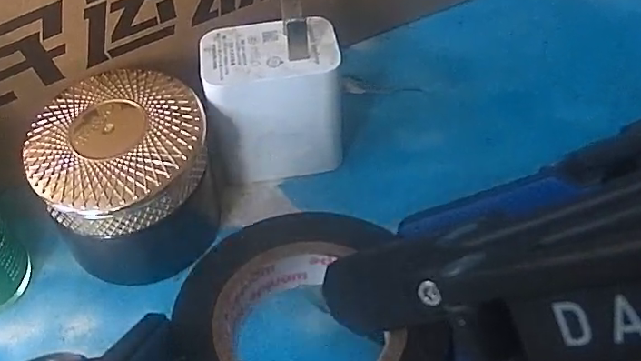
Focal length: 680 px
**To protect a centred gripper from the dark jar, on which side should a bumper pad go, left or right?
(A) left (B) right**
A

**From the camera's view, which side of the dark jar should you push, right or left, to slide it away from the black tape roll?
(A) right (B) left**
A

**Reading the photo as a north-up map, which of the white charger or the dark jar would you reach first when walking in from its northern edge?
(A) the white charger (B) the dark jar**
A

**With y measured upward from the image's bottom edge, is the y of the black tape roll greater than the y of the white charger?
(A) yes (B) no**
B

